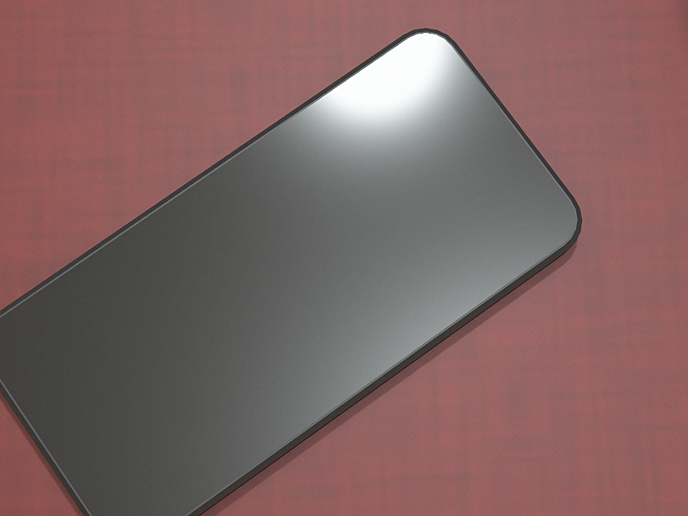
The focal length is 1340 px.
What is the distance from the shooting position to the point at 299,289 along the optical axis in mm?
340

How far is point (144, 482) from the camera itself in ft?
1.086

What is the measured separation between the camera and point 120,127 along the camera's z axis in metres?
0.356

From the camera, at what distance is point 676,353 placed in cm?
34.6

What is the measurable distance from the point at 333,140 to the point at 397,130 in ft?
0.055

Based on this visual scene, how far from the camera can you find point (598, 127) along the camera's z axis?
35.7 centimetres

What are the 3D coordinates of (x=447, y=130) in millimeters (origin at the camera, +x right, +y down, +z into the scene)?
(27, -33, 348)

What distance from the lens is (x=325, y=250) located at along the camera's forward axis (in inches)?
13.46

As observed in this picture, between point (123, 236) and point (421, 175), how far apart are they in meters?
0.078

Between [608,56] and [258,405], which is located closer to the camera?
[258,405]

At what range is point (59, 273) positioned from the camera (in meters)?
0.341

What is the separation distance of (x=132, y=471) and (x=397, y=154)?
105 mm

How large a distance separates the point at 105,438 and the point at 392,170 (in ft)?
0.326

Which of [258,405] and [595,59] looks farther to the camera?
[595,59]

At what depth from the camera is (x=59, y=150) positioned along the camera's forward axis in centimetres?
35.4

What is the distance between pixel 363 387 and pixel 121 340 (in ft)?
0.204

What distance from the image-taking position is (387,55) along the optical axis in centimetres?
35.1

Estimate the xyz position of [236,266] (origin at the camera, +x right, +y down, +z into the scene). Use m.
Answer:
(-0.027, 0.002, 0.341)

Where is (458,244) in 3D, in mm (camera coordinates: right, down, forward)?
(29, -3, 342)
